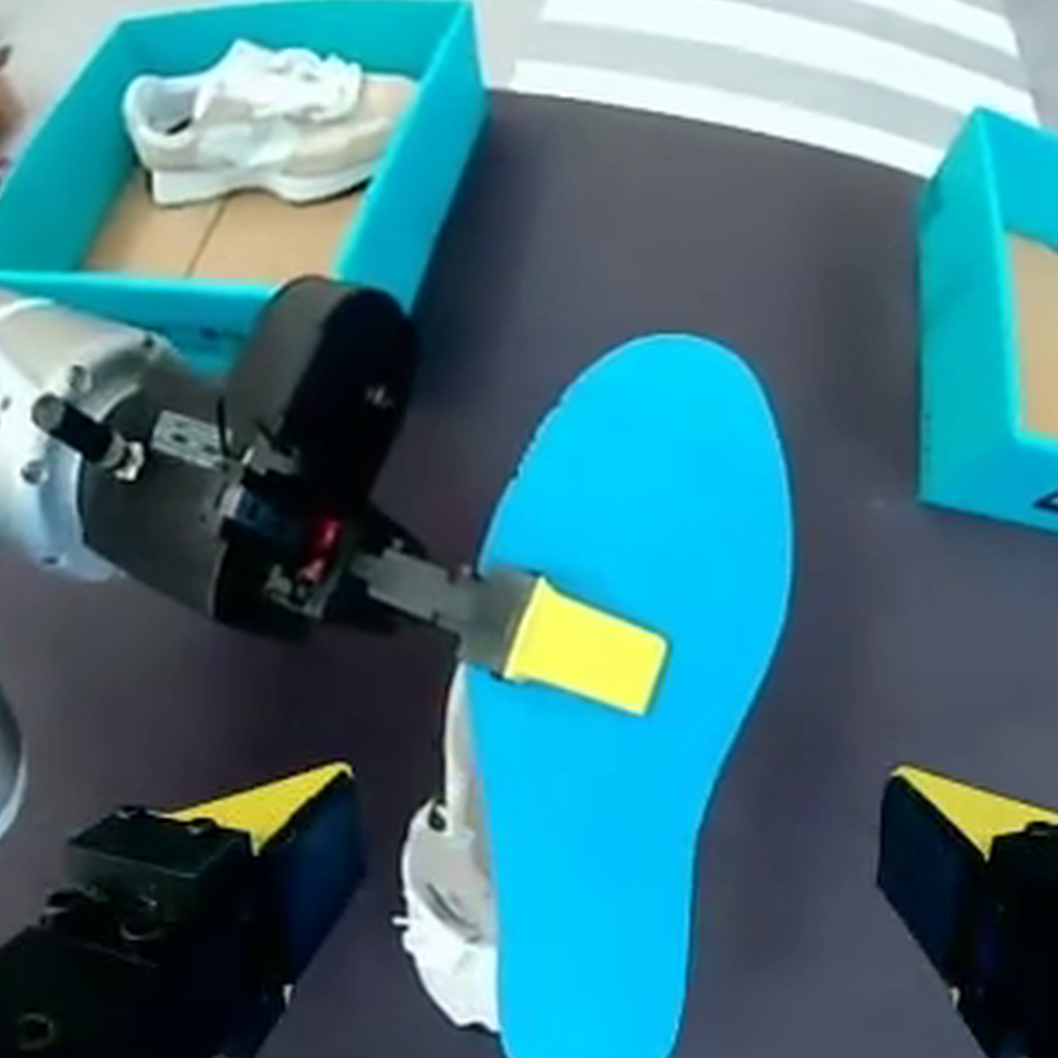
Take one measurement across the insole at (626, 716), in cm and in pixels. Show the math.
Physical span ~ 7.3 cm
Edges: (468, 675), (731, 744)
Apparent span = sqrt((731 - 468)**2 + (744 - 675)**2) = 272 px
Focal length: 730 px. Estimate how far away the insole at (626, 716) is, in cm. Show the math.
Distance = focal length * physical span / apparent span = 730 * 7.3 / 272 = 19.6 cm
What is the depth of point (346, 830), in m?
0.099
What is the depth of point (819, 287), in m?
0.567
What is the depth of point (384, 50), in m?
0.501
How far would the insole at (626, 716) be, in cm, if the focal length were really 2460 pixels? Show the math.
Distance = focal length * physical span / apparent span = 2460 * 7.3 / 272 = 66.0 cm
